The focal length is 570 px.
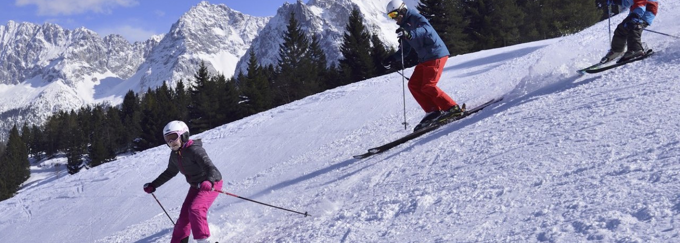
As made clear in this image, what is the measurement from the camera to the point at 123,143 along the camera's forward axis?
78.1 metres

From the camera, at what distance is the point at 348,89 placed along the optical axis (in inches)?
729

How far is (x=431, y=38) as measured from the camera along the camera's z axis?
886 cm

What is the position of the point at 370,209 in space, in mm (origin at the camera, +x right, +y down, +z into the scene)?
(324, 936, 6086)

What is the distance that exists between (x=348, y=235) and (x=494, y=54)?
15.3 metres

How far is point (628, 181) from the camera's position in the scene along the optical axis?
4533mm

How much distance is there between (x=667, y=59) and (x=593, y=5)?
141 ft

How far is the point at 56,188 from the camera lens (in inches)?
671

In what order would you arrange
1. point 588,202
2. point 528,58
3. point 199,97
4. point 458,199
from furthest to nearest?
point 199,97, point 528,58, point 458,199, point 588,202

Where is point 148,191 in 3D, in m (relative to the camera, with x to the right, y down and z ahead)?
(-2.27, 0.83, 6.66)

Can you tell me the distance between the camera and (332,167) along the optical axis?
361 inches

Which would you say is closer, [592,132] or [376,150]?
[592,132]

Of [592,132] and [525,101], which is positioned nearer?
[592,132]

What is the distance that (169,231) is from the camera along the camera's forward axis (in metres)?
8.66

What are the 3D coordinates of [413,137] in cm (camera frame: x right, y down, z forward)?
(115, 26, 905)

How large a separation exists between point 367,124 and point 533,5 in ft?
128

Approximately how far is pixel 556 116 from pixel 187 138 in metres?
4.56

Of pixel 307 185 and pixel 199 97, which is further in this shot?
pixel 199 97

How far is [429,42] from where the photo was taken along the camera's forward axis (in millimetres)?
8901

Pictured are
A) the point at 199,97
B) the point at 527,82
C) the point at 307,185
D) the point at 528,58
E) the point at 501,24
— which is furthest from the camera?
the point at 199,97

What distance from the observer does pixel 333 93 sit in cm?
1871

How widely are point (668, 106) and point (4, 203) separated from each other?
18.3 metres

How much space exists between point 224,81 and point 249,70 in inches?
172
